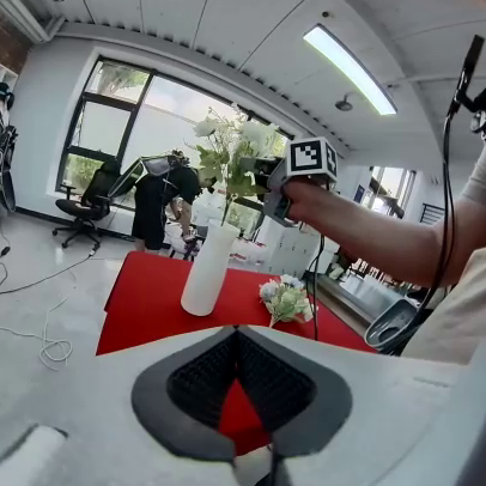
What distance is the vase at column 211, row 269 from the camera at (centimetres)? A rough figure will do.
About 42 cm.
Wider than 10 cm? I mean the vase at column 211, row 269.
No.
